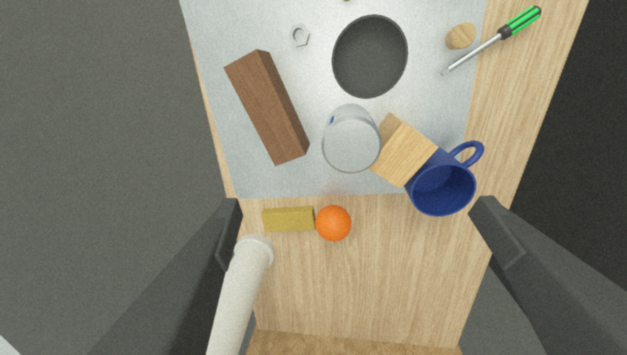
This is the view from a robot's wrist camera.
Between the spot at pixel [395, 134] and the ball at pixel [333, 222], the one closer to the camera is the spot at pixel [395, 134].
Relative to the camera, the block at pixel [401, 151] sits at a depth of 292 millimetres.
Judging by eye, the mug at pixel [444, 181] is 390 millimetres from the camera.
The segment joining the block at pixel [401, 151] and the cylinder at pixel [461, 36] has a length of 162 millimetres.
Relative to the camera, the bowl at pixel [370, 56] sits at a depth of 324 millimetres.
From where the picture was taken, the can at pixel [351, 139] is about 271 millimetres away.
